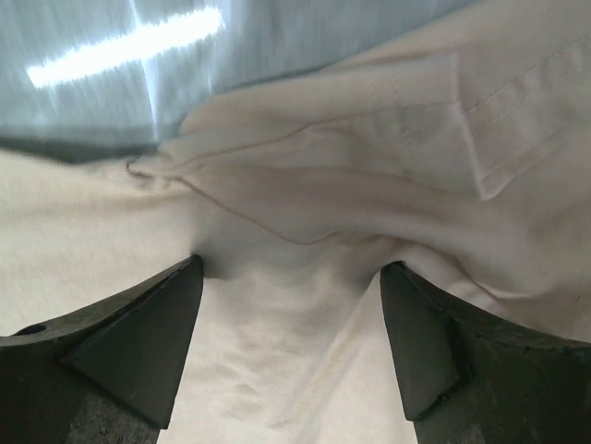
How far does the spot at x=358, y=409 lie from the point of view of this shot?
around 0.193 m

What is the depth value of the spot at x=351, y=77?
around 0.112 m

The spot at x=235, y=233 or the spot at x=124, y=61, which one's closer?
the spot at x=124, y=61

Taking depth into account, what's the distance between the spot at x=386, y=81 and the spot at x=294, y=209?
around 0.053 m

Do you think the spot at x=386, y=81 or the spot at x=294, y=209 is closer to the camera?
the spot at x=386, y=81

Estimate how far from the lens the spot at x=416, y=156 is.
around 0.124 m

